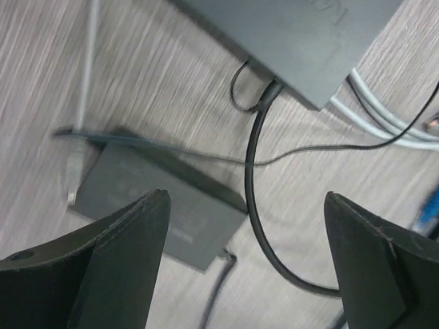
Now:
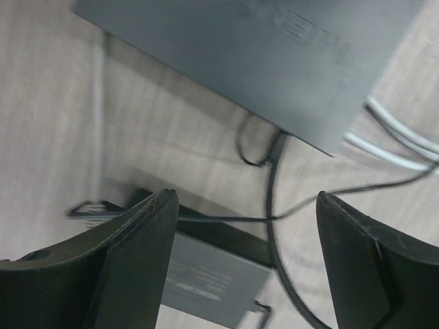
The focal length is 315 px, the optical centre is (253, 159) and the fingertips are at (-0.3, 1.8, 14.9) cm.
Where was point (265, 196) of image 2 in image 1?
[249, 142]
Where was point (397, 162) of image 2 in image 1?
[368, 128]
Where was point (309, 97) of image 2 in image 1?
[308, 53]
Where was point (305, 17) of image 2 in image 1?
out of view
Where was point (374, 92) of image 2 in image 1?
[358, 64]
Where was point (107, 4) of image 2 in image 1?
out of view
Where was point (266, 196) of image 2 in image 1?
[249, 143]
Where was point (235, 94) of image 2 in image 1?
[245, 39]
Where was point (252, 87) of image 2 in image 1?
[261, 34]
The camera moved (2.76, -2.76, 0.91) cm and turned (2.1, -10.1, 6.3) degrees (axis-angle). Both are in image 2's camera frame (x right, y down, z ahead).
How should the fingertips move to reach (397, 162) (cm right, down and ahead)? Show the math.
Same point in image 1: (368, 128)
Lens distortion: small
With the camera's turn undone = (368, 128) rotated by (-2.1, 10.1, -6.3) degrees = (431, 121)
Disparity in y = 121 - 162 = -41 px
Pixels from centre = 121 - 159 = -38 px
Depth = (focal length × move down - pixels from centre × move ahead) / disparity = (315 × (-2.76) - (-38) × 0.91) / (-41) = (-869.4 - (-34.58)) / (-41) = -834.82 / (-41) = 20.4 cm
Right of the camera = (x - centre x) × depth / focal length = (397 - 253) × 20.4 / 315 = 9.3 cm
Down from the camera = (y - centre y) × depth / focal length = (162 - 159) × 20.4 / 315 = 0.2 cm
Offset = (right, down, depth) - fingertips = (9.3, 0.2, 20.4) - (-0.3, 1.8, 14.9) = (9.6, -1.6, 5.5) cm
Between the fingers? no
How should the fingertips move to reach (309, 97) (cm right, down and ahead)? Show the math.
Same point in image 1: (308, 53)
Lens distortion: small
With the camera's turn undone = (308, 53) rotated by (-2.1, 10.1, -6.3) degrees = (354, 53)
Disparity in x = 354 - 309 = 45 px
Pixels from centre = 354 - 253 = 101 px
Depth = (focal length × move right - pixels from centre × move ahead) / disparity = (315 × 2.76 - 101 × 0.91) / 45 = (869.4 - 91.91) / 45 = 777.49 / 45 = 17.3 cm
Right of the camera = (x - centre x) × depth / focal length = (309 - 253) × 17.3 / 315 = 3.1 cm
Down from the camera = (y - centre y) × depth / focal length = (97 - 159) × 17.3 / 315 = -3.4 cm
Offset = (right, down, depth) - fingertips = (3.1, -3.4, 17.3) - (-0.3, 1.8, 14.9) = (3.4, -5.2, 2.4) cm
Between the fingers? no
